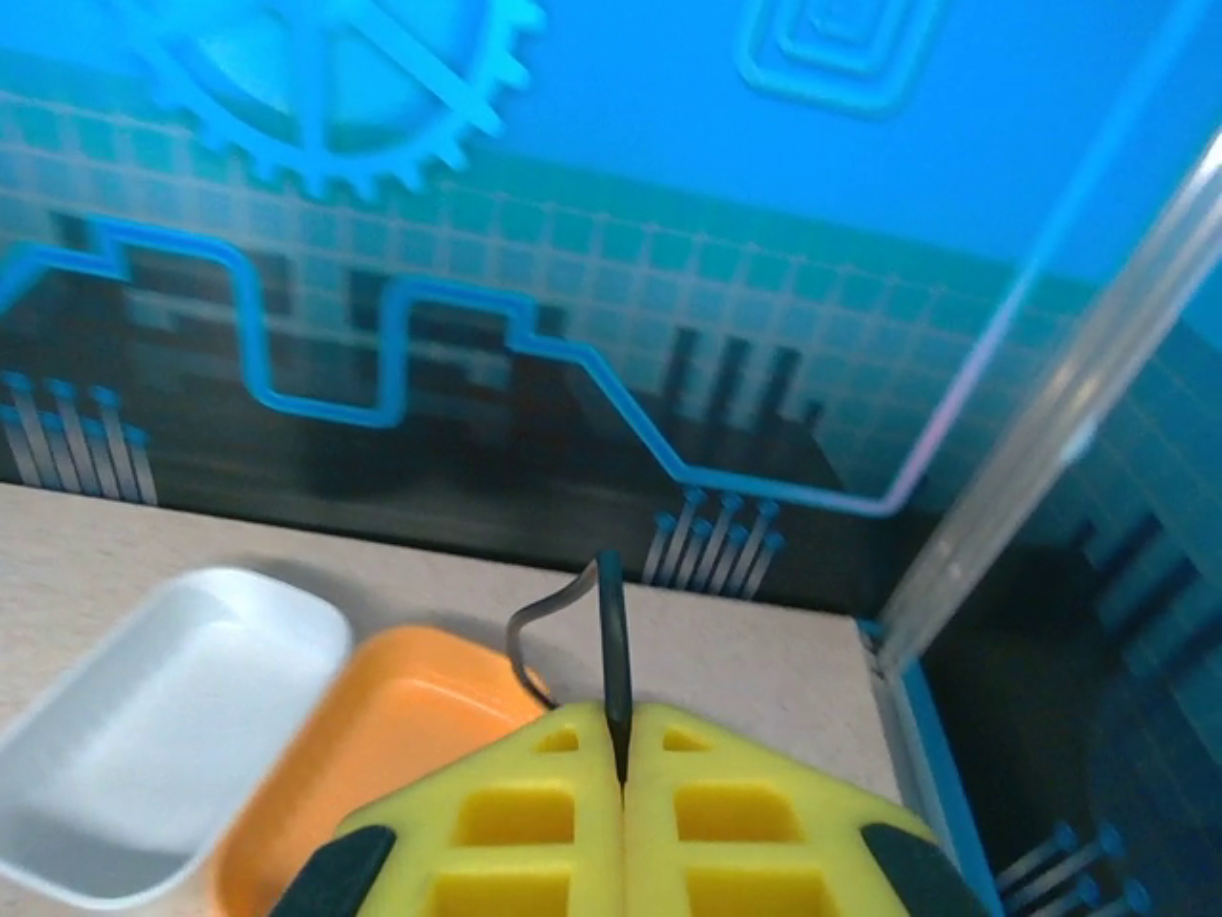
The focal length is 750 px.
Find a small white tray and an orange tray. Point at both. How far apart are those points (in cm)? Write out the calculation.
Small white tray: at (134, 763), depth ≈ 54.5 cm
Orange tray: at (422, 698), depth ≈ 62.6 cm
Gap across the image ≈ 19.4 cm
Depth gap = 62.6 - 54.5 = 8.1 cm
Total distance = sqrt(gap across the image^2 + depth gap^2) = sqrt(19.4^2 + 8.1^2) = 21.0 cm
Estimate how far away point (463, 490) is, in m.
0.713
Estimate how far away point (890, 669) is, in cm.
78.7
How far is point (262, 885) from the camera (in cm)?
49.5
